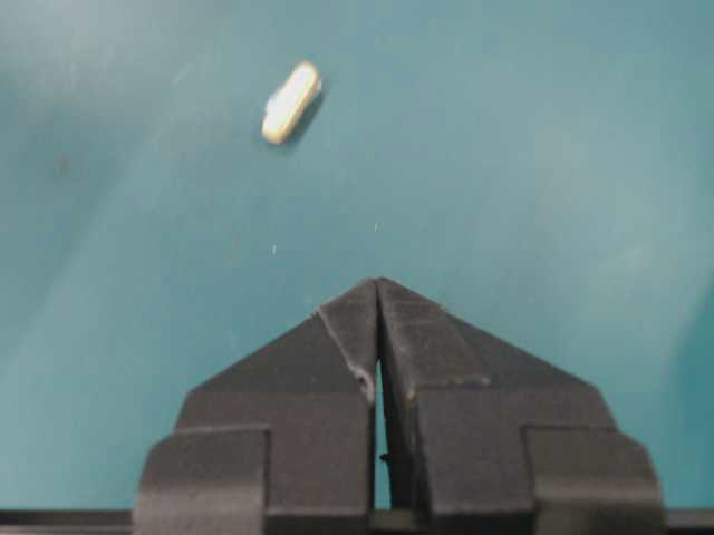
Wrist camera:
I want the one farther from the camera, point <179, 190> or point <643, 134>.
Point <643, 134>.

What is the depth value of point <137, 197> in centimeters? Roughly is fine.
20 centimetres.

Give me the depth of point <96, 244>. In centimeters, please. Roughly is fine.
20 centimetres.

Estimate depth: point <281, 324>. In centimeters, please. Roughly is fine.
20 centimetres.

